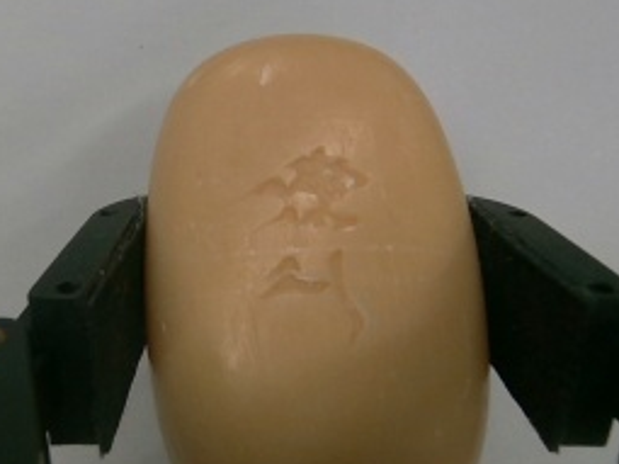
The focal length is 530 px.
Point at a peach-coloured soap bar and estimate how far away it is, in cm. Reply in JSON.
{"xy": [316, 326], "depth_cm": 7.3}
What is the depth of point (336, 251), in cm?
7.6
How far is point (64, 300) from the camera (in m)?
0.066
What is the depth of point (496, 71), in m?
0.165
